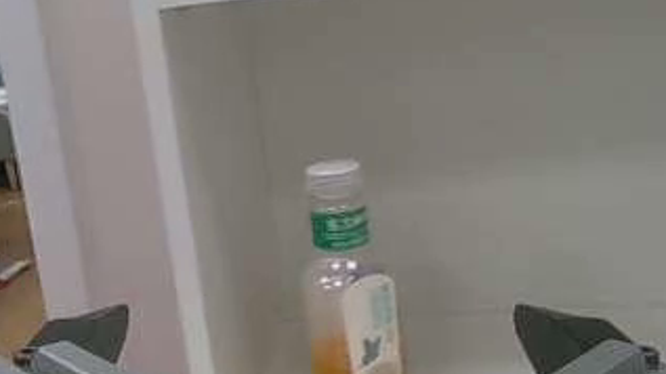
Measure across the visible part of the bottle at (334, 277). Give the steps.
Physical size ≈ 5.7 cm
Opposite edges: (304, 280), (384, 273)
Size in the image = √((384 − 304)² + (280 − 273)²) = 80 px
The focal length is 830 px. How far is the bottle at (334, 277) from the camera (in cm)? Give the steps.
Distance = focal length × physical size / size in the image = 830 × 5.7 / 80 = 59.1 cm
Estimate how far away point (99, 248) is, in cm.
85.8
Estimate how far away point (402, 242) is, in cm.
79.0
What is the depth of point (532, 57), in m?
0.73
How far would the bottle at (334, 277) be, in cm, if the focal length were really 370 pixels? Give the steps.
Distance = focal length × physical size / size in the image = 370 × 5.7 / 80 = 26.4 cm
